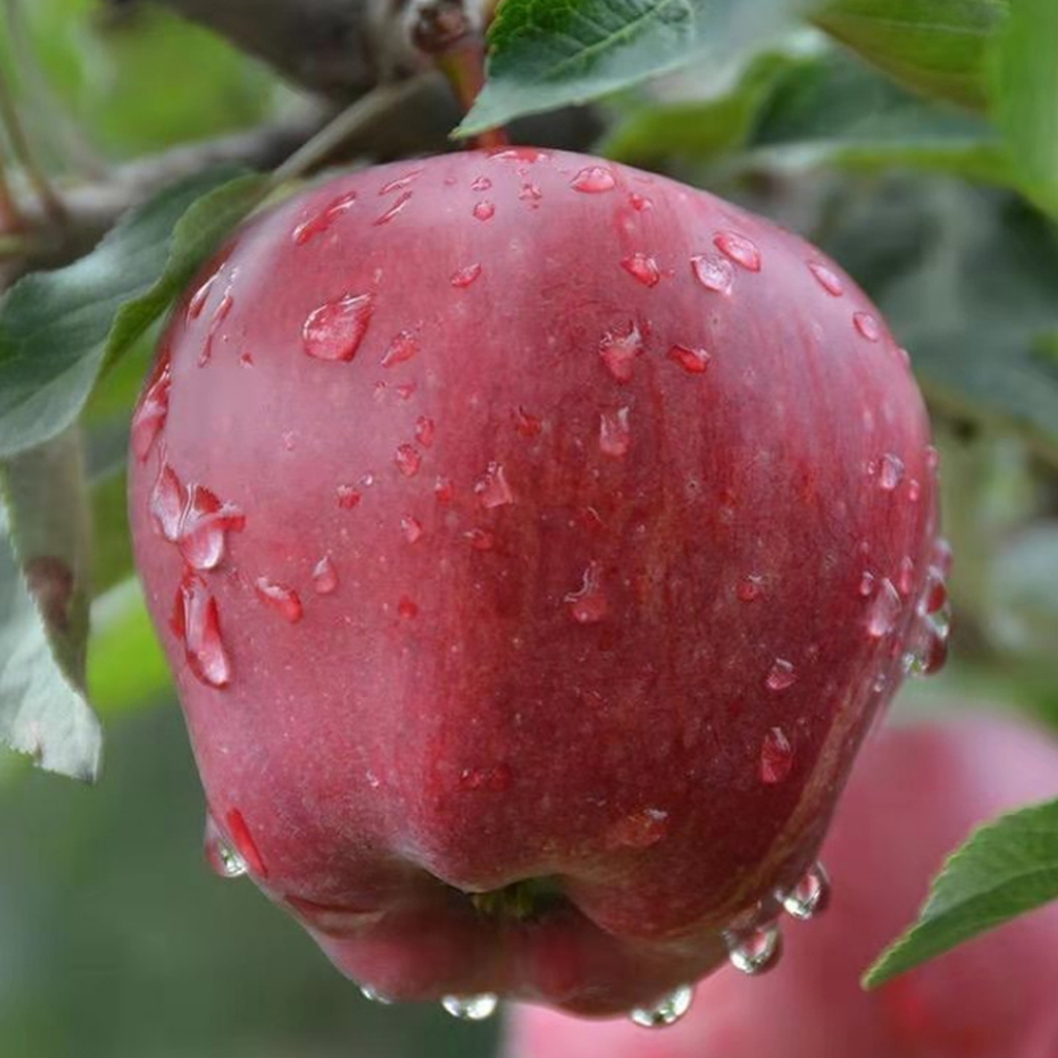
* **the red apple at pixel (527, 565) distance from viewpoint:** 27 cm.
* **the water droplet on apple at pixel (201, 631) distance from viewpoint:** 28 cm.
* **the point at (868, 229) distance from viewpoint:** 41 cm.
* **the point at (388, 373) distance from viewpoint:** 27 cm.
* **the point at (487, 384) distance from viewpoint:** 27 cm.
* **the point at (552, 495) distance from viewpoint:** 27 cm.
